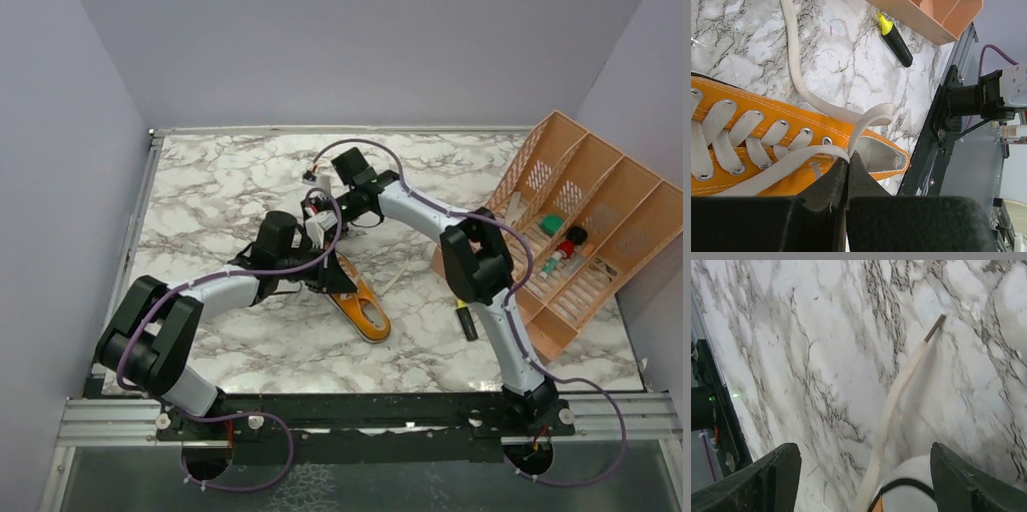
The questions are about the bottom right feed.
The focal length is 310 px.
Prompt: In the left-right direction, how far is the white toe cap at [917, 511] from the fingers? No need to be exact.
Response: Right 3 centimetres

